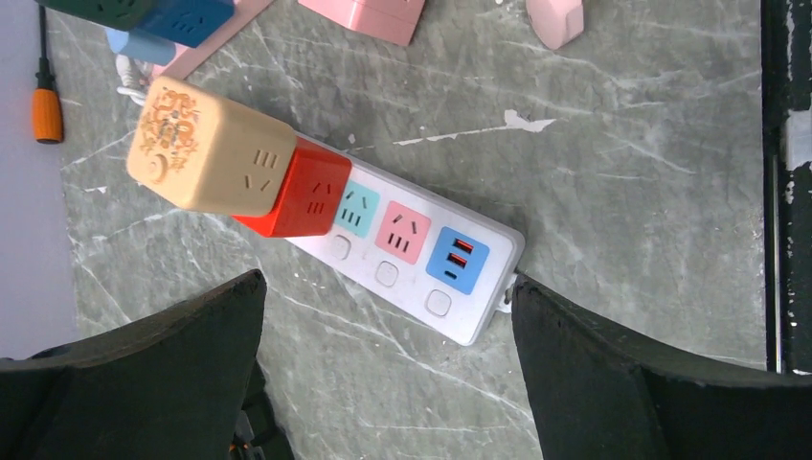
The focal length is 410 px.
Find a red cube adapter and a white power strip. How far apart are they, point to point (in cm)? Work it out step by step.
Red cube adapter: pixel (305, 206), depth ~ 26.7 cm
White power strip: pixel (421, 249), depth ~ 27.3 cm
Offset in the image plane ~ 8.0 cm
Depth offset = 27.3 - 26.7 = 0.6 cm
Distance = sqrt(offset in the image plane**2 + depth offset**2) = sqrt(8.0**2 + 0.6**2) = 8.0 cm
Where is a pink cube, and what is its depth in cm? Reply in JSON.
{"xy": [384, 19], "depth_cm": 26.2}
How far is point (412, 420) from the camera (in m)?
0.321
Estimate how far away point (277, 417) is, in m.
0.386
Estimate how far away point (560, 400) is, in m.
0.101
